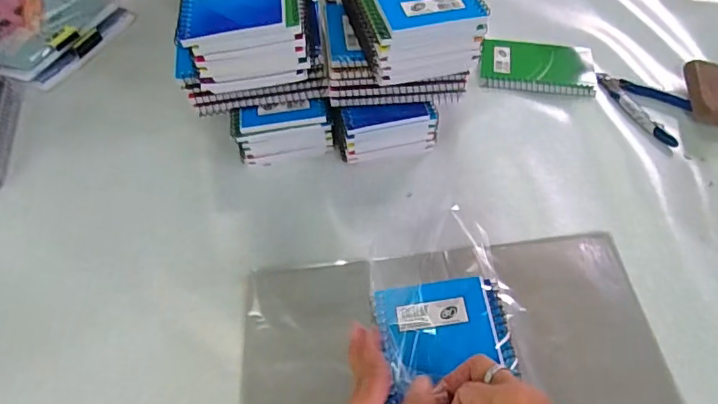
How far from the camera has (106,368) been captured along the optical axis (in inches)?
17.19

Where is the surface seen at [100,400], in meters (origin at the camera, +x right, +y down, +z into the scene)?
(-0.195, 0.151, 0.423)

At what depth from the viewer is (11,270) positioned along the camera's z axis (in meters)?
0.496

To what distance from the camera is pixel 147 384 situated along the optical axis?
1.393 ft

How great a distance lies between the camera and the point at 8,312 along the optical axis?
0.472 meters

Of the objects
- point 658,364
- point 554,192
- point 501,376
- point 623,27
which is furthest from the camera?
point 623,27

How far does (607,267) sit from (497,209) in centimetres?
11.1

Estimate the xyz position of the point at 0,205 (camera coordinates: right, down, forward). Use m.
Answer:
(-0.344, 0.002, 0.540)

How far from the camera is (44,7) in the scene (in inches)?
27.60

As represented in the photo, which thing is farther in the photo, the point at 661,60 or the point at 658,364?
the point at 661,60

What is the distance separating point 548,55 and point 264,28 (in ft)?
1.180

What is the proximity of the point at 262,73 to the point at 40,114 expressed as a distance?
313 millimetres

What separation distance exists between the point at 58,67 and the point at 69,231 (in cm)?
24.5

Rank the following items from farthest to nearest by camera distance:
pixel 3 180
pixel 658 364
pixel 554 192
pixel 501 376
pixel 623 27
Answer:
pixel 623 27 → pixel 3 180 → pixel 554 192 → pixel 658 364 → pixel 501 376

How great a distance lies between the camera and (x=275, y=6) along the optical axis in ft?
1.387

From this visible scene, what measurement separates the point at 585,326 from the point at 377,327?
18.1cm

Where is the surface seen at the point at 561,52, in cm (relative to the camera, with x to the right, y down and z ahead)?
(24.4, -18.0, 61.4)

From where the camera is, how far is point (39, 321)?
1.529ft

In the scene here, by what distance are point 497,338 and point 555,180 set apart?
212mm

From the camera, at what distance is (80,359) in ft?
1.455

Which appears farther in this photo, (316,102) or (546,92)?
(546,92)

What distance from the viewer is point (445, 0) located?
421 mm

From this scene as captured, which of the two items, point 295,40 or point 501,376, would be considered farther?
point 295,40
